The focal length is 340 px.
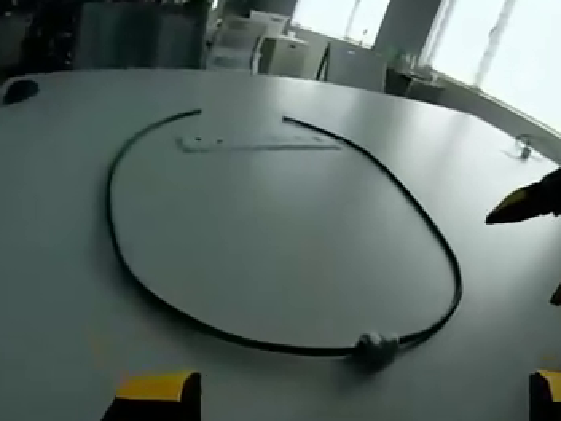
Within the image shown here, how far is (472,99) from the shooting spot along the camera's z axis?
7.445 feet

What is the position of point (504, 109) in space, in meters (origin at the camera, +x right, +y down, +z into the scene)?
(1.622, -0.797, 2.036)

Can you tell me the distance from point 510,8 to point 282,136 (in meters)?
2.574

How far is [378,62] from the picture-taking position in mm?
1951

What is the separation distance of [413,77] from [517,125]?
2.913ft

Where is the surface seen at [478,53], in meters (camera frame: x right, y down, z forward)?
(1.528, -1.327, 2.188)

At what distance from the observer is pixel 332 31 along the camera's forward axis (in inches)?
147.27

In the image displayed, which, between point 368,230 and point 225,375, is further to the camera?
point 368,230

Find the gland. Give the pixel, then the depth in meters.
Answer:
(373, 348), 0.222 meters

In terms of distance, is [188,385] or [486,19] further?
[486,19]

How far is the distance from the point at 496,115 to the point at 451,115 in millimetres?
1006

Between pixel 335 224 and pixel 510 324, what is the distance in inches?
9.22

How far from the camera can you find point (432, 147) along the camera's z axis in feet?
2.686

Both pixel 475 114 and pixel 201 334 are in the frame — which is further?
pixel 475 114

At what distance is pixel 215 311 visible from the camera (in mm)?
251

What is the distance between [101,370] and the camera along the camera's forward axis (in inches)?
7.27

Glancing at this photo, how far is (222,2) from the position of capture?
5939 millimetres

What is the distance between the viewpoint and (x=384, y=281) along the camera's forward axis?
31.8 centimetres
